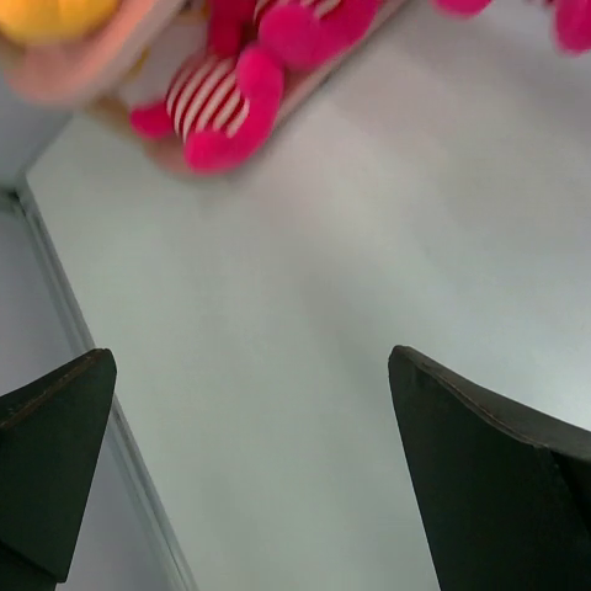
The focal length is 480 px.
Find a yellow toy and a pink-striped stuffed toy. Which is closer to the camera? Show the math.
Yellow toy: at (25, 21), depth ≈ 26.8 cm
Pink-striped stuffed toy: at (222, 101), depth ≈ 38.5 cm
Depths: 26.8 < 38.5
Answer: yellow toy
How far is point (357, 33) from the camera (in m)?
0.379
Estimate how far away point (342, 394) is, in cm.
40.9
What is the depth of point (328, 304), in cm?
42.5
